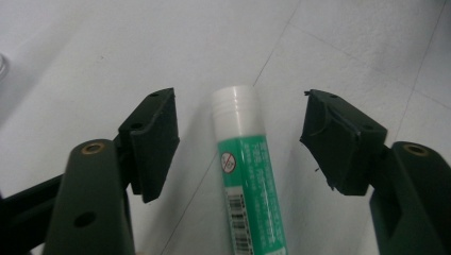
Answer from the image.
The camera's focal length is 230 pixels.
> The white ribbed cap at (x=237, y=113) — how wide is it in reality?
~2.4cm
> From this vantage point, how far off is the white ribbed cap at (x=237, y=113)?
~11.0cm
